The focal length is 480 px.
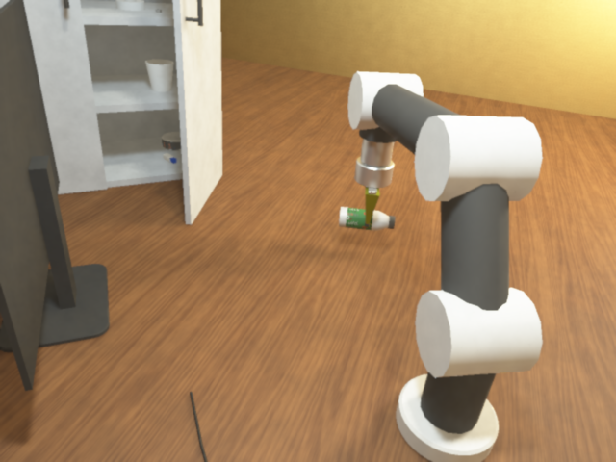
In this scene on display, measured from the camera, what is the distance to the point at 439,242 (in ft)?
3.917

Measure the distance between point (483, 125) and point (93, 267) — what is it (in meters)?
0.784

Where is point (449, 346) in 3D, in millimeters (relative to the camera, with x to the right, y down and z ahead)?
(168, 136, 570)

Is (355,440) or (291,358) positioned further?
(291,358)

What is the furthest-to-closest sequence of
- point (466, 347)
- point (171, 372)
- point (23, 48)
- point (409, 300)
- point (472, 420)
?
point (409, 300) → point (23, 48) → point (171, 372) → point (472, 420) → point (466, 347)

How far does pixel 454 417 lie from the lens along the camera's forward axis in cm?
65.3

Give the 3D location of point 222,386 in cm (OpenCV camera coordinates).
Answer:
(-13.3, 24.3, 75.3)

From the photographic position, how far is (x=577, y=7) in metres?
2.224

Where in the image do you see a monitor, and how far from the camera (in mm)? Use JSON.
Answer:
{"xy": [36, 219], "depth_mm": 747}

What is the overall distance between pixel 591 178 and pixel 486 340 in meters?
1.354

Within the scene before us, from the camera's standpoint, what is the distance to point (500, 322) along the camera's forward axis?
580 millimetres

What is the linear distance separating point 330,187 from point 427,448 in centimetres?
88.1

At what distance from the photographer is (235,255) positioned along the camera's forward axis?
107.1 cm

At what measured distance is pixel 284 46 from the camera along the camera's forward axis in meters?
2.759

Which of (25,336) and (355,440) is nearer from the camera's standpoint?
(25,336)

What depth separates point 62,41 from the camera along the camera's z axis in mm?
1087

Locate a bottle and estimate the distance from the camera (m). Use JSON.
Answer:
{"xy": [358, 219], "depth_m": 1.074}

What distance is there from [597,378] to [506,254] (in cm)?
41.1

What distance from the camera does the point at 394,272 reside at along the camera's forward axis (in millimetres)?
1062
